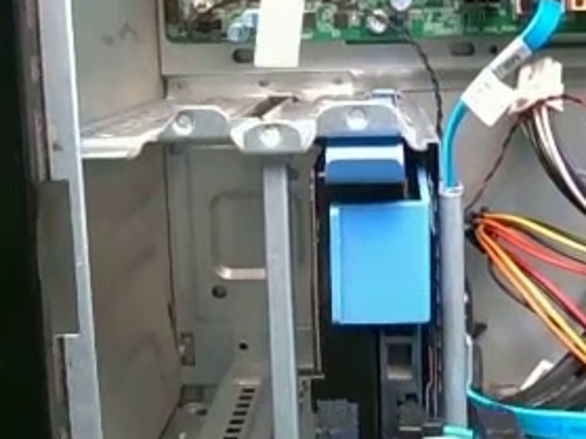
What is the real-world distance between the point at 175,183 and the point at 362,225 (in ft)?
0.564

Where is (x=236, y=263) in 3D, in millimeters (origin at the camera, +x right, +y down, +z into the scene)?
(-22, 17, 341)

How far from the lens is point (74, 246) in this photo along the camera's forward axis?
0.173 meters

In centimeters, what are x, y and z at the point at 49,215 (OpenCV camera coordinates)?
(-4.7, -0.1, 16.8)

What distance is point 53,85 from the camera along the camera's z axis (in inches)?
6.45

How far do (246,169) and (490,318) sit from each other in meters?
0.115

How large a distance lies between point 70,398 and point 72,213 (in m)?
0.039

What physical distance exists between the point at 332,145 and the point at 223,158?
0.533 feet

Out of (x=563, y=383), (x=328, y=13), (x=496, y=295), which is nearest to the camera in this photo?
(x=563, y=383)

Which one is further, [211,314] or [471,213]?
[211,314]

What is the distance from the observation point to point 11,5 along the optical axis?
0.154 m

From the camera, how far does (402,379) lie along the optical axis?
0.187 metres

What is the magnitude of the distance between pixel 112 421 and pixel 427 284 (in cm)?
12.1

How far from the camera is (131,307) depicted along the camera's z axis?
0.283 meters

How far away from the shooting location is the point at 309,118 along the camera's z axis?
17.7 cm

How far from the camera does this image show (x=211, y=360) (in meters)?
0.352

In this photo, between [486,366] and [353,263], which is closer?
[353,263]

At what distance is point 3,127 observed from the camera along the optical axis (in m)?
0.160

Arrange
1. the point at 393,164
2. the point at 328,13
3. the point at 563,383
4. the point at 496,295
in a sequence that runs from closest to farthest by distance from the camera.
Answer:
the point at 393,164
the point at 563,383
the point at 328,13
the point at 496,295

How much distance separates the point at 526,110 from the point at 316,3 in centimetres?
8.7

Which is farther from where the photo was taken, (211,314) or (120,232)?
(211,314)

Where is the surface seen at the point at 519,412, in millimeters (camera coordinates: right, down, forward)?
(62, 53, 230)

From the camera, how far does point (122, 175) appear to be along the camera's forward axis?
279 millimetres
